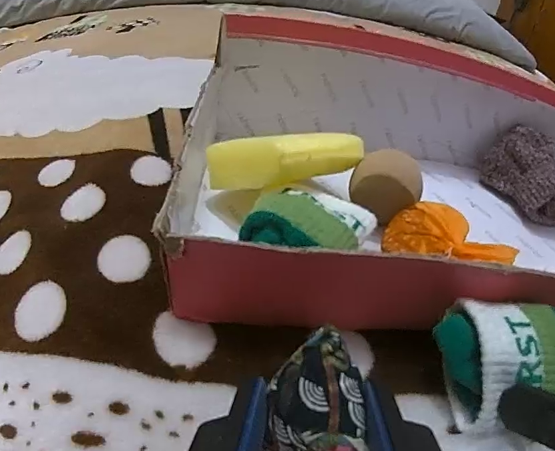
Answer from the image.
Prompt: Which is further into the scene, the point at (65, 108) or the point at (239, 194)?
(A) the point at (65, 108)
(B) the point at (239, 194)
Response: A

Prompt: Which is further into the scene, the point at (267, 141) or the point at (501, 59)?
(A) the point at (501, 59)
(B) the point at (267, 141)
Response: A

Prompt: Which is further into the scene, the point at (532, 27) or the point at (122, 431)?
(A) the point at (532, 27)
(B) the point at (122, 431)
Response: A

